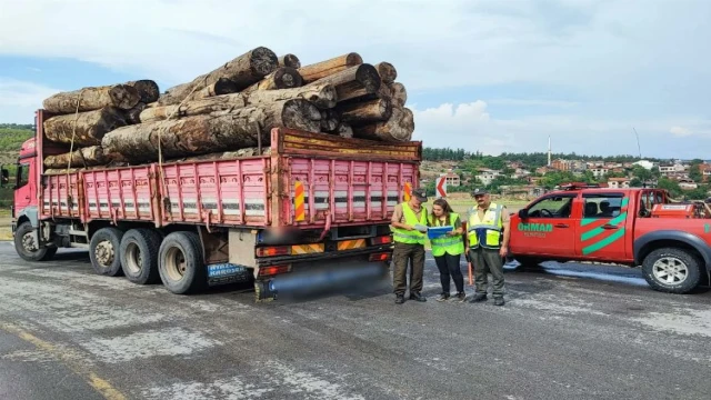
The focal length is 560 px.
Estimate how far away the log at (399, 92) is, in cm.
849.2
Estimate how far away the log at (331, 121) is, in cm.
771.1
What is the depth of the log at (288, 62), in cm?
903.9
